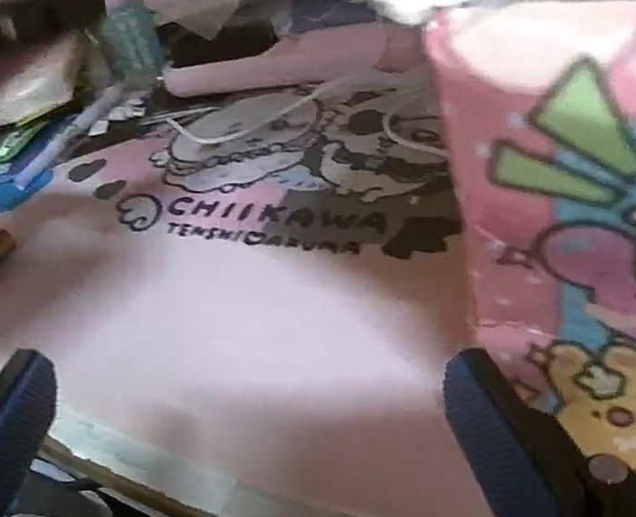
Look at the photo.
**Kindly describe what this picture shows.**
The picture shows a cluttered desk covered by a pink mat with cartoon characters, with a colourful illustrated item standing at the right and two dark gripper fingers at the lower edges.

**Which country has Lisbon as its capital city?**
Portugal

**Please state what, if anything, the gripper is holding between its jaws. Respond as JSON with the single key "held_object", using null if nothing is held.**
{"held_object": null}

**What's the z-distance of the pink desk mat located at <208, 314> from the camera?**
about 235 millimetres

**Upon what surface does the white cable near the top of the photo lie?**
The white cable lies on the pink mat printed with cartoon characters.

